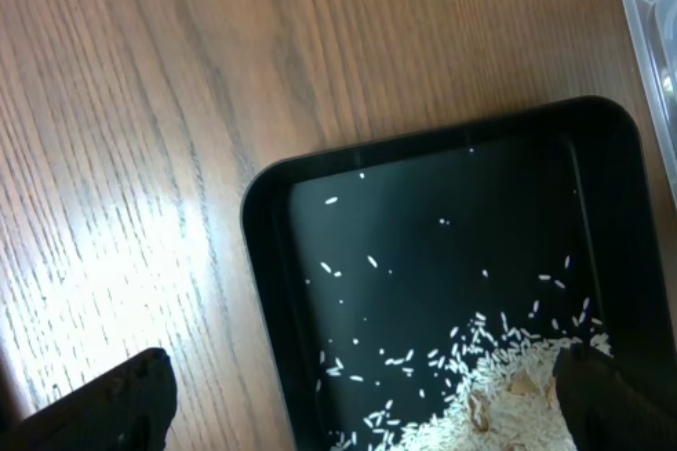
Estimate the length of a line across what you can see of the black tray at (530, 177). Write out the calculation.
Physical size ≈ 18.8 cm
Opposite edges: (264, 312), (655, 240)
Apparent size = √((655 − 264)² + (312 − 240)²) = 398 px
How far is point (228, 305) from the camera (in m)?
0.239
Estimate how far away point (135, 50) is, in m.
0.227
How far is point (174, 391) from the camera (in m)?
0.098
